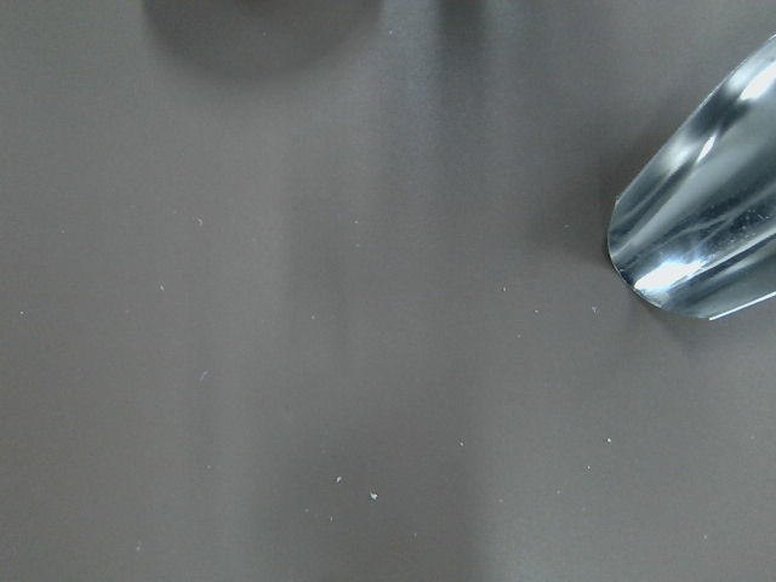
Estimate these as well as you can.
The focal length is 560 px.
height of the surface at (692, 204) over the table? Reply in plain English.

Its height is 1.7 cm.

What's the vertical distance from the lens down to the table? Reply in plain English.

The camera is at 28.7 cm.

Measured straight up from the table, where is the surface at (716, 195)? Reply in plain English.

Its height is 1.9 cm.

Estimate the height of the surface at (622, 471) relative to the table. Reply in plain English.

It's 0.0 cm up.

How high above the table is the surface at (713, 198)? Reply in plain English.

It's 1.9 cm up.

